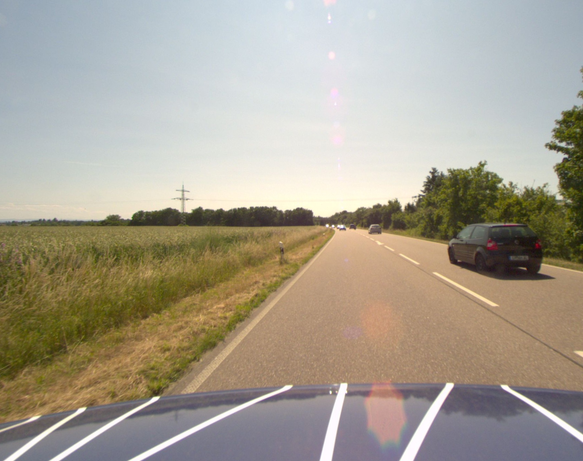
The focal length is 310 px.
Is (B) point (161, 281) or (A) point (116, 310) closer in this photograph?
(A) point (116, 310)

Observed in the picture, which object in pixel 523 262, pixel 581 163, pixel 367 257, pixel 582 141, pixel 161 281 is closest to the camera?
pixel 523 262

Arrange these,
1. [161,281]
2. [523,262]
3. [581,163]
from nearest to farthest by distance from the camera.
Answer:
[523,262], [161,281], [581,163]

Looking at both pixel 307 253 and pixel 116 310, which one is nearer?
pixel 116 310

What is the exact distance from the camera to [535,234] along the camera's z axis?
5864mm

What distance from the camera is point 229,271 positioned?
11410mm

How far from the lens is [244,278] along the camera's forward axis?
36.8 ft

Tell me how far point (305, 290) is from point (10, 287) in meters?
5.45

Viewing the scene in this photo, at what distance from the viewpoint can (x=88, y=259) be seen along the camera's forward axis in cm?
898

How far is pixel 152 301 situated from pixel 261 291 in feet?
7.47

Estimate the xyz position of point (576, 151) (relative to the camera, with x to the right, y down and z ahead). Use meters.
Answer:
(9.32, -2.58, 8.73)

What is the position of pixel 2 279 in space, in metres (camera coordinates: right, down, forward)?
(-4.72, 0.82, 6.22)

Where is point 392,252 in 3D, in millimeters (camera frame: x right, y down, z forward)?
(5676, 1210, 16527)

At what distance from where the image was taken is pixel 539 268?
5.49 metres

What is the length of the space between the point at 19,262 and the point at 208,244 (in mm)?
5378

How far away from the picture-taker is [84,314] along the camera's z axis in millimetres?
5593

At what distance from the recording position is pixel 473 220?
66.9 ft

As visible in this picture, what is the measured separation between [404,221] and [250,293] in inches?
2282

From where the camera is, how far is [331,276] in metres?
10.1

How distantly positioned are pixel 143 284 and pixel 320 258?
9848 millimetres

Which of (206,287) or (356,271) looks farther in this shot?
(356,271)

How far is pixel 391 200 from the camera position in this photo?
72251 millimetres

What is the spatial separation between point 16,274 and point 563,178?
16349mm
